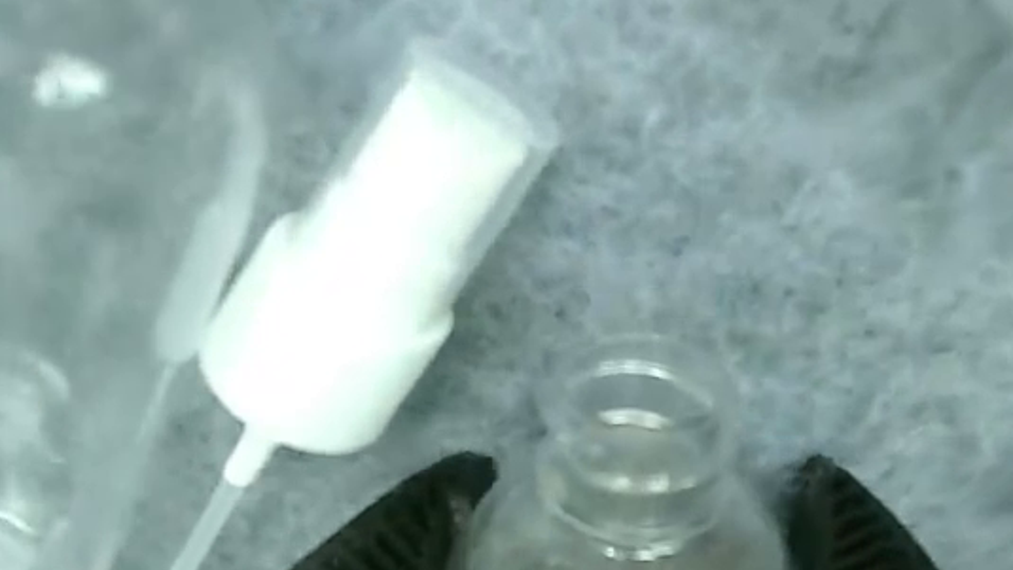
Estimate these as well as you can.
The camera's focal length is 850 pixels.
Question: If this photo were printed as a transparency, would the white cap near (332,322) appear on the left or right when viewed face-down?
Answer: right

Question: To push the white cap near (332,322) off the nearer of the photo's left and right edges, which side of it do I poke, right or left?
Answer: right

